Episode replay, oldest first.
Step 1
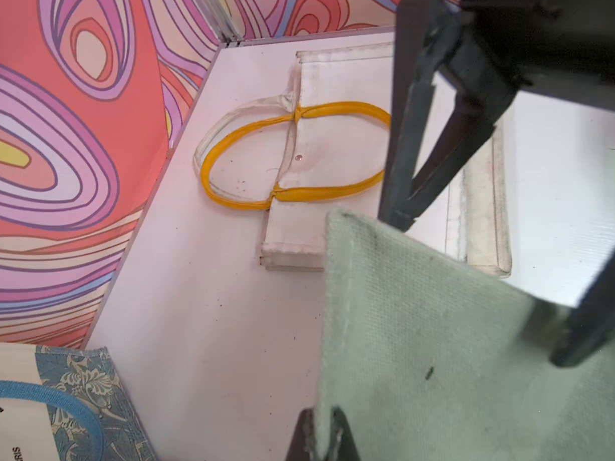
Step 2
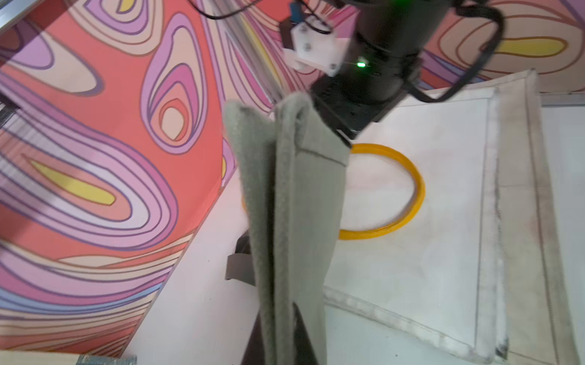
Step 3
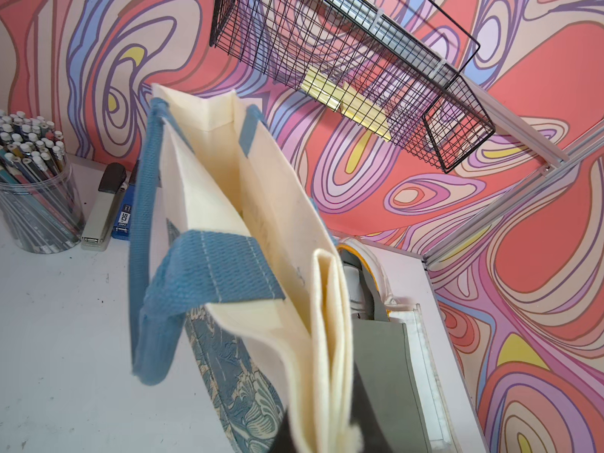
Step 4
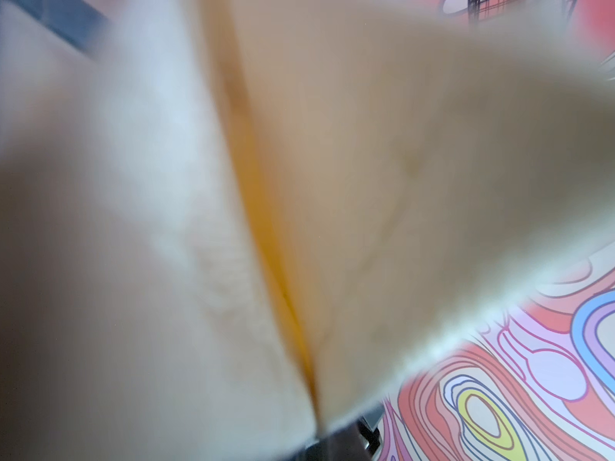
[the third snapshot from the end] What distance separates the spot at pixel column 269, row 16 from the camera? About 54.6 cm.
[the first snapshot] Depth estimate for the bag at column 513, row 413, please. About 11.7 cm.
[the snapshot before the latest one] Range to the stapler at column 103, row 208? About 47.1 cm.
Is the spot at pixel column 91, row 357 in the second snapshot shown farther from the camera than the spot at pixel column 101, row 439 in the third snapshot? Yep.
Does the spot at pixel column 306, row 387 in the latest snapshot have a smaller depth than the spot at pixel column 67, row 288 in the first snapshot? Yep.
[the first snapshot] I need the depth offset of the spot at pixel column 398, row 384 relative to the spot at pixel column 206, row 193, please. About -48.0 cm.
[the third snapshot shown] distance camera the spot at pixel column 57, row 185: About 37.0 cm.
